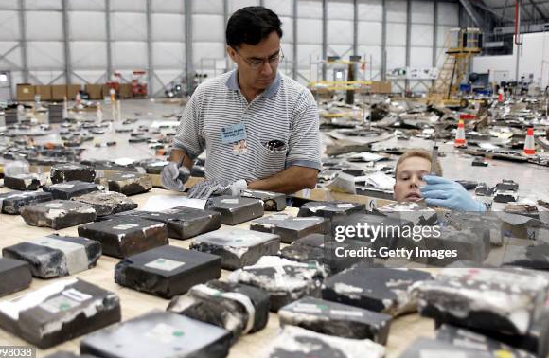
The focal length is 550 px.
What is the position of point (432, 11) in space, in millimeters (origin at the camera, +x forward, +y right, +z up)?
(22661, 6542, 6936)

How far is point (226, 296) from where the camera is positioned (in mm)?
1080

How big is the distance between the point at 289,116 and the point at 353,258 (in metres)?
1.55

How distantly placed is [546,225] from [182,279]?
1.05 metres

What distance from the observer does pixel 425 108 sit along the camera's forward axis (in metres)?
13.1

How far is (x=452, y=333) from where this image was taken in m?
0.89

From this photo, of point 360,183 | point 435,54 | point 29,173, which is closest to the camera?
point 29,173

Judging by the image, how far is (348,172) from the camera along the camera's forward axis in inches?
201

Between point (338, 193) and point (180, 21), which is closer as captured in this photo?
point (338, 193)

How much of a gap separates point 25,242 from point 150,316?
0.64 m

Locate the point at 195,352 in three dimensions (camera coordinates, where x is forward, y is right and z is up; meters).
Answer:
(0.89, -0.13, -0.28)

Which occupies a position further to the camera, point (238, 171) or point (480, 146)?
point (480, 146)

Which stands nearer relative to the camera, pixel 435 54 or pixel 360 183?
pixel 360 183

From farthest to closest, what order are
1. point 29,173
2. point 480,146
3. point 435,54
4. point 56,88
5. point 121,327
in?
1. point 435,54
2. point 56,88
3. point 480,146
4. point 29,173
5. point 121,327

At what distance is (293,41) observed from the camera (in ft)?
67.0

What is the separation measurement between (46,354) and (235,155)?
184 centimetres

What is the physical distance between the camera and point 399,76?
832 inches

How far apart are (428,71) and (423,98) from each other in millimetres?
3911

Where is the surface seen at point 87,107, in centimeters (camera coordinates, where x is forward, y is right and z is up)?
(1387, -476, 182)

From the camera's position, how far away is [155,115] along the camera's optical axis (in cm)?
1297

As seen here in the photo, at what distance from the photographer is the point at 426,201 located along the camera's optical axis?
6.37 ft

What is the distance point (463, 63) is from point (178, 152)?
17.4 meters

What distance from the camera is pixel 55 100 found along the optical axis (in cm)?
1753
